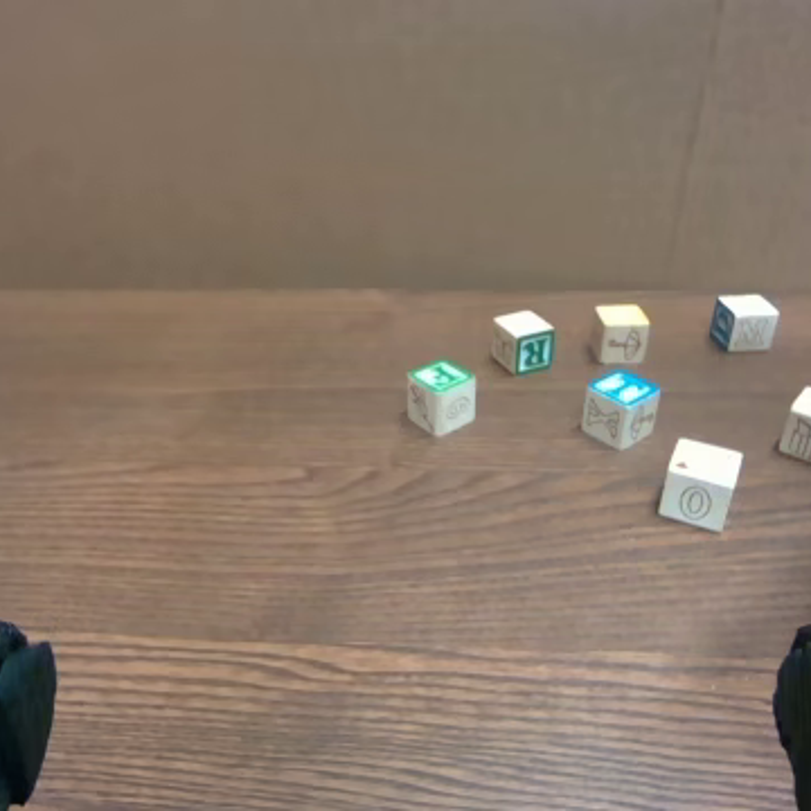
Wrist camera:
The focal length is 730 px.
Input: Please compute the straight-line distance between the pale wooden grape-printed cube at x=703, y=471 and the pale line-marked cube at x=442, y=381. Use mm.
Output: Taking depth into account, the pale wooden grape-printed cube at x=703, y=471 and the pale line-marked cube at x=442, y=381 are 147 millimeters apart.
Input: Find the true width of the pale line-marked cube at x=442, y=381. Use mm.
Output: The real-world width of the pale line-marked cube at x=442, y=381 is close to 38 millimeters.
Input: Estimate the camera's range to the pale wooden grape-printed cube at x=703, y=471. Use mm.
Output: Looking through the camera, the pale wooden grape-printed cube at x=703, y=471 is about 344 millimeters away.
